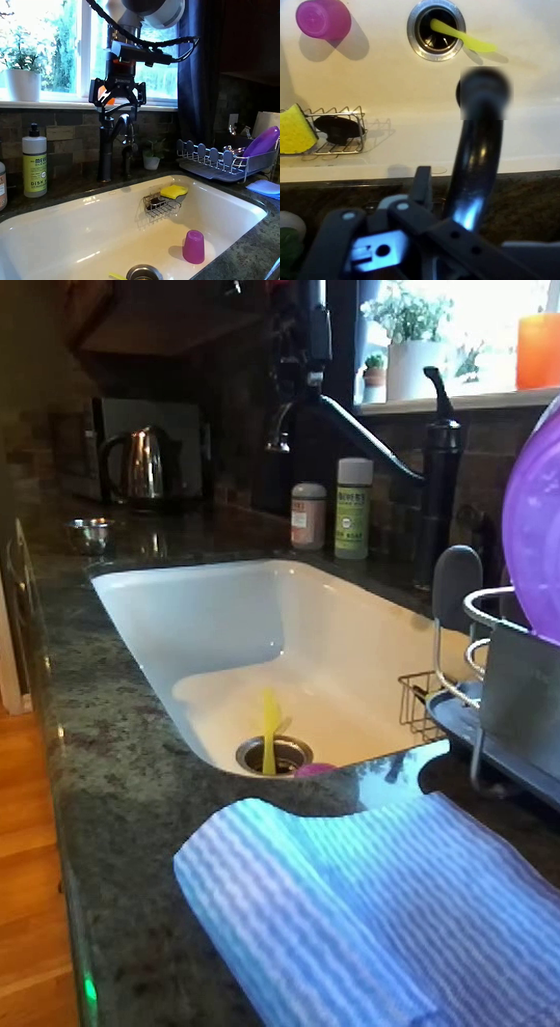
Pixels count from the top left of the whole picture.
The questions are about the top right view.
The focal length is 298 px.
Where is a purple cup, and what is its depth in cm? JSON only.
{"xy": [322, 19], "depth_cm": 48.3}
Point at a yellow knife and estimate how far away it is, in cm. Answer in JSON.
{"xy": [473, 40], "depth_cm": 56.2}
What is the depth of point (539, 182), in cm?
44.1
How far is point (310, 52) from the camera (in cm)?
58.7
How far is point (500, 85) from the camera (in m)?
0.181
